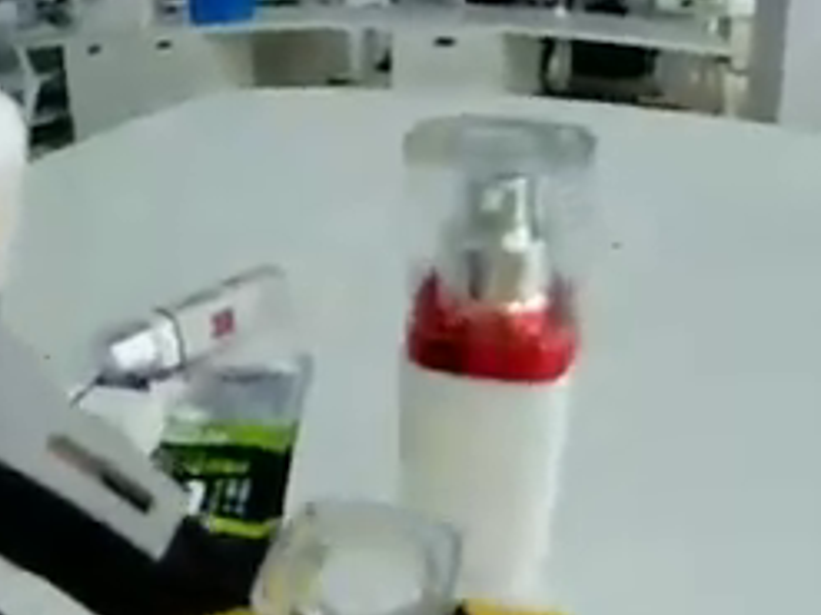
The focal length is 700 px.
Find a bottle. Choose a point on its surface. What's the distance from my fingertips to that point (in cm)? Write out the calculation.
Where the fingertips would meet: at (420, 585), depth ≈ 12.8 cm
Bottle: at (490, 324), depth ≈ 14.2 cm
Ahead = object depth − fingertip depth = 14.2 − 12.8 = 1.4 cm
Right of the fingertips ≈ 1.5 cm
Down from the fingertips ≈ -5.1 cm
Total distance = √(ahead² + right² + down²) = √(1.4² + 1.5² + (-5.1)²) = 5.5 cm
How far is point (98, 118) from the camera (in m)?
2.917
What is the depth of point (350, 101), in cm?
102.8
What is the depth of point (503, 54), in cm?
223.1
